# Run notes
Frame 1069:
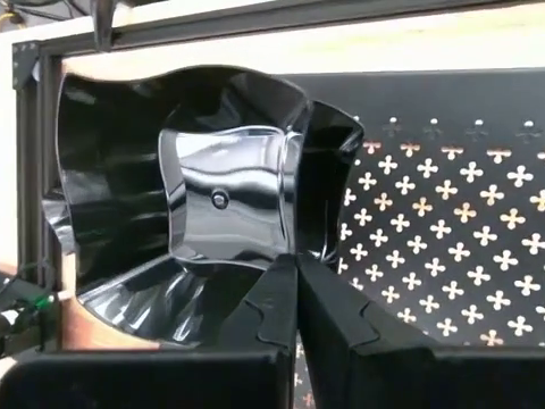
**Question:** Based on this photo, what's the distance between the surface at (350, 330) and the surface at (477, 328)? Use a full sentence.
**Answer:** Measured in 3D, the distance from the surface at (350, 330) to the surface at (477, 328) is 11.0 centimetres.

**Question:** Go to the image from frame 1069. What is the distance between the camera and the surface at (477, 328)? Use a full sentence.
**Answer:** The picture puts the surface at (477, 328) at a depth of 14.6 centimetres.

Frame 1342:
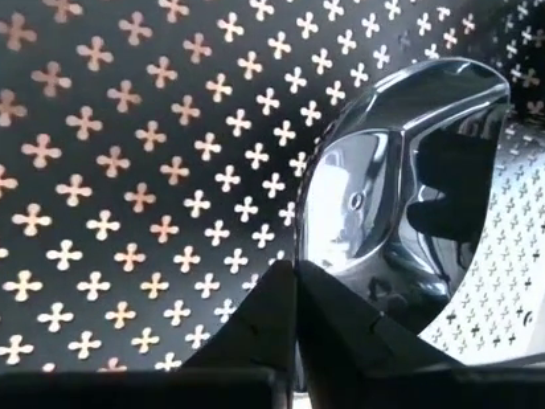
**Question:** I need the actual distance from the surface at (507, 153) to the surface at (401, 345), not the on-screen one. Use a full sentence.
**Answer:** The direct distance between the surface at (507, 153) and the surface at (401, 345) works out to 17.2 centimetres.

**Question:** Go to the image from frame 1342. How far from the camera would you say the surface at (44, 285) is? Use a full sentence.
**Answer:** Relative to the camera, the surface at (44, 285) sits at a depth of 9.9 centimetres.

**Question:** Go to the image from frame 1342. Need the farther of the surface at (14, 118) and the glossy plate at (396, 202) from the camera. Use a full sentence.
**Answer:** Of the surface at (14, 118) and the glossy plate at (396, 202), the camera is farther from the glossy plate at (396, 202).

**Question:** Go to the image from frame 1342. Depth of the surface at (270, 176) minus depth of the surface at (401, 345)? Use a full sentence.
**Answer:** The surface at (270, 176) is farther from the camera than the surface at (401, 345) by 6.5 centimetres.

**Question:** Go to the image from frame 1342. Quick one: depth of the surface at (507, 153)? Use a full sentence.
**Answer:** Judging by eye, the surface at (507, 153) is 20.3 centimetres from the camera.

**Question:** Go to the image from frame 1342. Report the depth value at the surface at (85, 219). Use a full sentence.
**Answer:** The estimated depth of the surface at (85, 219) from the camera is 10.2 centimetres.

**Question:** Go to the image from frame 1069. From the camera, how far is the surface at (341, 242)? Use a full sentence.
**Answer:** Looking through the camera, the surface at (341, 242) is about 17.1 centimetres away.

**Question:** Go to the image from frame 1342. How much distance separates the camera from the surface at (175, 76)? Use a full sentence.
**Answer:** Judging by eye, the surface at (175, 76) is 10.6 centimetres from the camera.

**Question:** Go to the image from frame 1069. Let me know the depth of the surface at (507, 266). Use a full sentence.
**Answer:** Looking through the camera, the surface at (507, 266) is about 14.0 centimetres away.

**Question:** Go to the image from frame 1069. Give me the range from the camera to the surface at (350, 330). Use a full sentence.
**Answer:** The scene depth at the surface at (350, 330) is 6.3 centimetres.

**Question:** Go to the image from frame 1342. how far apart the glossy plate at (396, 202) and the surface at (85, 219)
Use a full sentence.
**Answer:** In the real scene, the glossy plate at (396, 202) and the surface at (85, 219) are separated by 8.8 centimetres, point to point.

